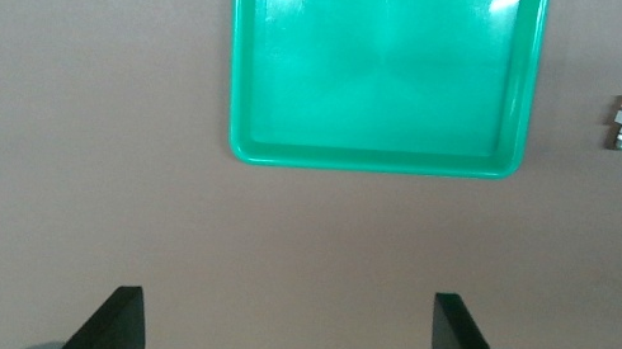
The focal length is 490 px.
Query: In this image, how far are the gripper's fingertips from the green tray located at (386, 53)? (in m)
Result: 0.43 m
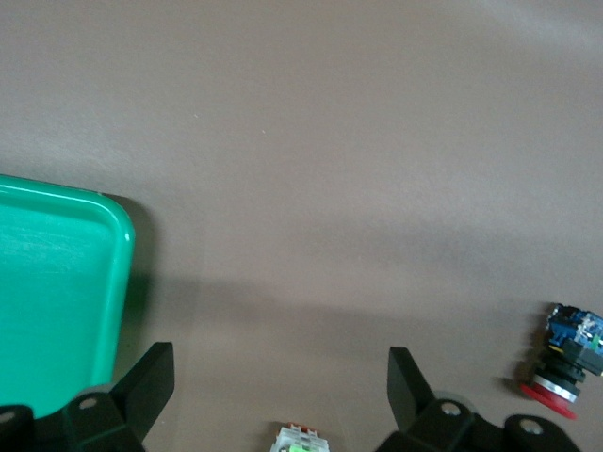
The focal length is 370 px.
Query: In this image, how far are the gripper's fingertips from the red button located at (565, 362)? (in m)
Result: 0.23 m
